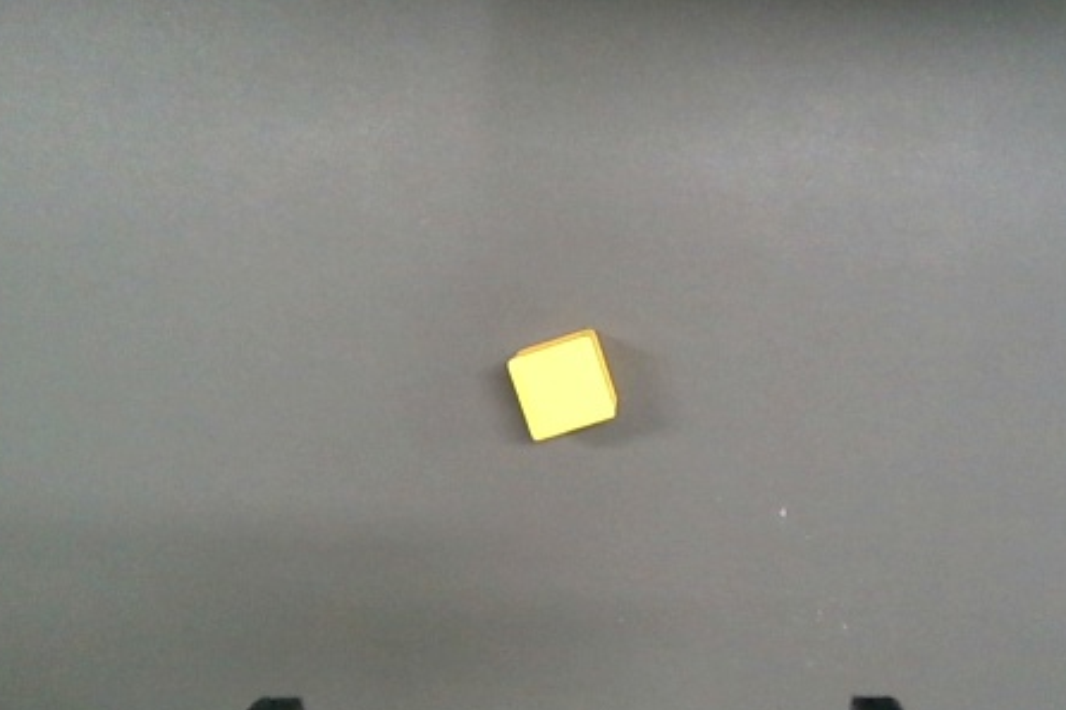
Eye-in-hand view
Query: what depth is the block at
Result: 530 mm.
Query: Measure the width of the block from the image.
Result: Looks like 53 mm.
